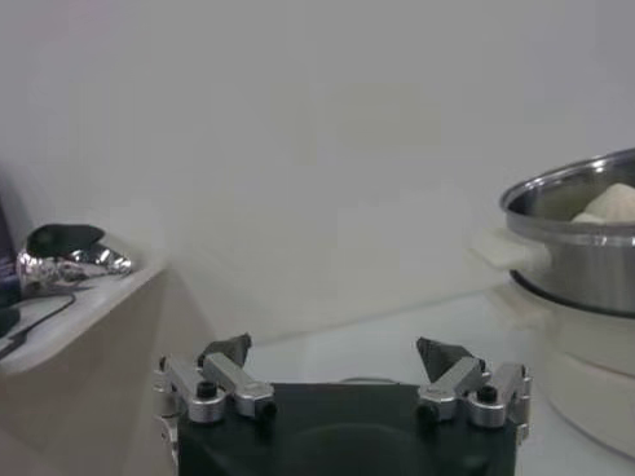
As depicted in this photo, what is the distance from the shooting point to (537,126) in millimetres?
684

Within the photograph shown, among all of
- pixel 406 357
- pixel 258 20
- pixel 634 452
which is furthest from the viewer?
pixel 258 20

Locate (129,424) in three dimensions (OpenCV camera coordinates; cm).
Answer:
(-37.9, 37.7, 85.3)

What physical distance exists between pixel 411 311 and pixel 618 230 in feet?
1.561

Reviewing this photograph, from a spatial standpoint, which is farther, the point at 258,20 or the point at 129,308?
the point at 129,308

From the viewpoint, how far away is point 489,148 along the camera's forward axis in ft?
2.280

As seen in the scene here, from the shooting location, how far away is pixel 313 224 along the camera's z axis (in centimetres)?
73.6

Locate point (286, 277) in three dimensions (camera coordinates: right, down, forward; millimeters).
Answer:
(-55, 70, 760)

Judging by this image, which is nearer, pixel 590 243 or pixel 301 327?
pixel 590 243

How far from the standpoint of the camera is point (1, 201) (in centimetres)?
75.0

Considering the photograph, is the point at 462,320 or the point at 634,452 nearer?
the point at 634,452

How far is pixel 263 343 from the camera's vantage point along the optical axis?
792 mm

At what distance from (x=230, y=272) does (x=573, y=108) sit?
633mm

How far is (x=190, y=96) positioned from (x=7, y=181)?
36.8 centimetres

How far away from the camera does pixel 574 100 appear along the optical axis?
0.673m

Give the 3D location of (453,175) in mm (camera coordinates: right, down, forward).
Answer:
(226, -104, 707)

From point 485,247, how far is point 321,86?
411mm

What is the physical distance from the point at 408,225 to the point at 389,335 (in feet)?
0.614

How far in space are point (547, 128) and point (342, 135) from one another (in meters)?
0.333

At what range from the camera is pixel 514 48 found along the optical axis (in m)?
0.660

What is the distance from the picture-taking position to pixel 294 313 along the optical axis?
0.776 m

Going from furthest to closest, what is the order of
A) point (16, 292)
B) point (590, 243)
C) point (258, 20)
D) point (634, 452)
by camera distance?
point (16, 292) → point (258, 20) → point (634, 452) → point (590, 243)

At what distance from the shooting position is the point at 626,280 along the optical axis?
0.301 metres
